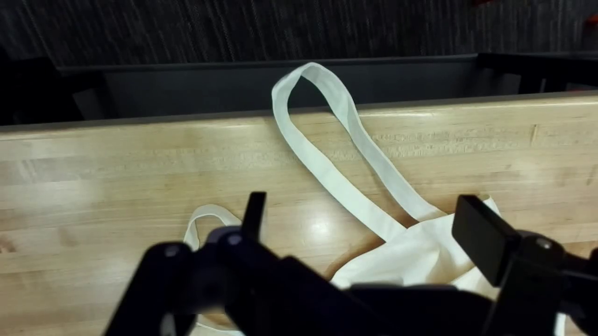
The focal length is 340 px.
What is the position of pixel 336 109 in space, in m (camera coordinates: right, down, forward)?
(0.037, -0.061, 0.351)

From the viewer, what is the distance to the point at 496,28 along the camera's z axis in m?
1.274

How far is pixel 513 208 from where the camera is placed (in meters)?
0.412

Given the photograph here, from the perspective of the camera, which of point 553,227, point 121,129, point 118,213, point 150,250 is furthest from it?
point 553,227

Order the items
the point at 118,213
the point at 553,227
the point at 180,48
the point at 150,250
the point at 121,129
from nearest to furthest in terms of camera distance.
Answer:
the point at 150,250
the point at 121,129
the point at 118,213
the point at 553,227
the point at 180,48

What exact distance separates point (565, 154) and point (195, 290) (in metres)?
0.444

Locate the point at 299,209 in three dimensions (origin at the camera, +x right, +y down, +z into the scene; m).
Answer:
(-0.001, 0.047, 0.391)

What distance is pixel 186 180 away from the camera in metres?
0.368

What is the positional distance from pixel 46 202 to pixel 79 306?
0.462 feet

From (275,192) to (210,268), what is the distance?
10.73 inches

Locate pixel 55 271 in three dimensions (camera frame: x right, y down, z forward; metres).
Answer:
(-0.280, 0.118, 0.394)

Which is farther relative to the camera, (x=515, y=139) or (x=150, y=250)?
(x=515, y=139)

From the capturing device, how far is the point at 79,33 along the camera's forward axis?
112.1cm

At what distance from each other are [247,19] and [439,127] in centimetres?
97.1

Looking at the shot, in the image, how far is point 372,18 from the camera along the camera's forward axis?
120.6 centimetres

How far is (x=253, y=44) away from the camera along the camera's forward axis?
1191 millimetres

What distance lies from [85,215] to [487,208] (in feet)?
1.273

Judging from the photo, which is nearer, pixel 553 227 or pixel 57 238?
pixel 57 238

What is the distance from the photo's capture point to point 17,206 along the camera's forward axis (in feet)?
1.188

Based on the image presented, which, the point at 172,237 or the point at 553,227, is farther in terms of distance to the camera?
the point at 553,227

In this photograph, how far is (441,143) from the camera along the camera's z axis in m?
0.376

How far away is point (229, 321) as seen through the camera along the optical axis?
436mm

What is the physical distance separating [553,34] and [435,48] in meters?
0.473
